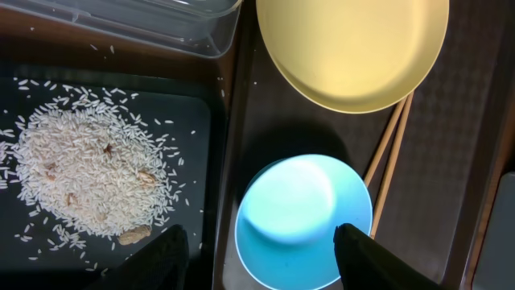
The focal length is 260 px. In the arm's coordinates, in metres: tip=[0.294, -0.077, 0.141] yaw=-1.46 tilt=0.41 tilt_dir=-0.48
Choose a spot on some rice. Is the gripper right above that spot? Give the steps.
Rice: at (88, 177)
Spot straight below the gripper: (220, 163)
Offset right in the image: about -0.104 m
Offset up in the image: about -0.007 m
Image right, in the arm's axes = (cos(yaw), sin(yaw)) = (cos(-1.46), sin(-1.46)) = (0.111, -0.994)
Image up, in the arm's axes = (-sin(yaw), cos(yaw)) = (0.994, 0.111)
Move = offset right * image right + offset up * image up = -0.104 * (0.111, -0.994) + (-0.007) * (0.994, 0.111) = (-0.019, 0.103) m
Target = tip + move = (0.294, -0.077) + (-0.019, 0.103) = (0.275, 0.026) m
Length of the move = sqrt((-0.019)^2 + 0.103^2) = 0.105 m
Lined up (within 0.02 m)? 0.105 >= 0.02, so no
